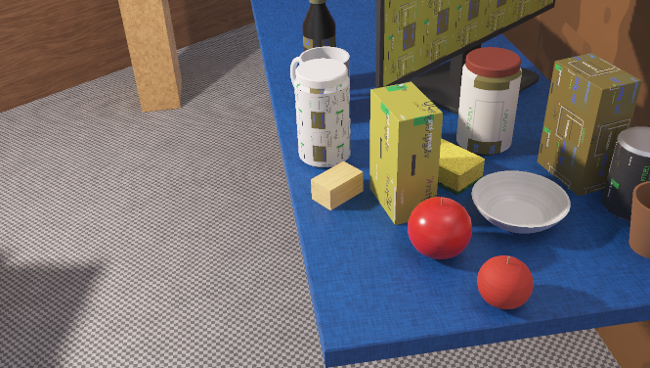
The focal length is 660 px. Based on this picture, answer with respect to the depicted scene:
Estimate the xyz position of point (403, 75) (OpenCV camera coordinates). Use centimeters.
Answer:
(12.7, -17.6, 107.5)

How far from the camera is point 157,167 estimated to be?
241.9 cm

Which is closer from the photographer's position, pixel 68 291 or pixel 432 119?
pixel 432 119

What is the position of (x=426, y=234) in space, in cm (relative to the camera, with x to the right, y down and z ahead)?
(12.4, 6.1, 81.0)

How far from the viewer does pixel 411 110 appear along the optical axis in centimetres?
83.5

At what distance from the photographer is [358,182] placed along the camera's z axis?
95.9cm

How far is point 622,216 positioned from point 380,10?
44.3 cm

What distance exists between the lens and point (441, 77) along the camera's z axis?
124.7 centimetres

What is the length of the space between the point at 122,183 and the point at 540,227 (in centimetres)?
180.2

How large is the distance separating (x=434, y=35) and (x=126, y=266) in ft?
4.213

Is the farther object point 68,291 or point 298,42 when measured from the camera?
point 68,291

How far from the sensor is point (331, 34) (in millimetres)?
1175

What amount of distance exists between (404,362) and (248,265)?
22.17 inches

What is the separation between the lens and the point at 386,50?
1.019m

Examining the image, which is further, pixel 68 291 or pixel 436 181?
pixel 68 291

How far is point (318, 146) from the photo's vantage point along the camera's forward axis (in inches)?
39.37

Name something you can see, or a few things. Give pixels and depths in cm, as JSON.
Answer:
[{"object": "block", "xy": [336, 185], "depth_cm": 93.0}, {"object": "box", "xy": [585, 120], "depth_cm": 89.4}, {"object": "jar", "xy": [323, 113], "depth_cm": 96.6}, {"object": "bowl", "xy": [520, 201], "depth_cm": 93.7}]

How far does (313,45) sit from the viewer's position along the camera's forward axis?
3.862ft
